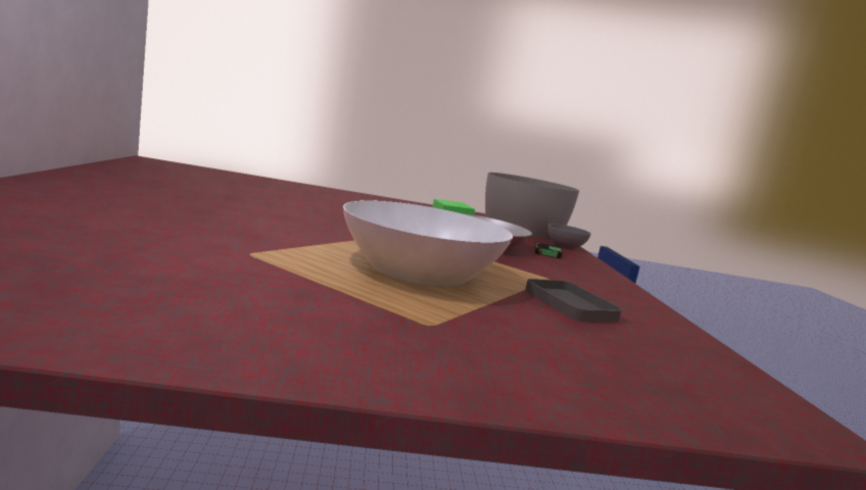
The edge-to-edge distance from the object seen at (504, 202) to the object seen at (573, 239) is 2 cm.
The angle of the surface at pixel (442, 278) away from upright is 42 deg.
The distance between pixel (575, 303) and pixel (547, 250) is 30 cm.
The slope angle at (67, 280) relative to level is 0 deg.
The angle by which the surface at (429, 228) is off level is 58 deg.
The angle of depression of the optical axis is 12 deg.
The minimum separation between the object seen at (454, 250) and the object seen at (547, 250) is 23 cm.
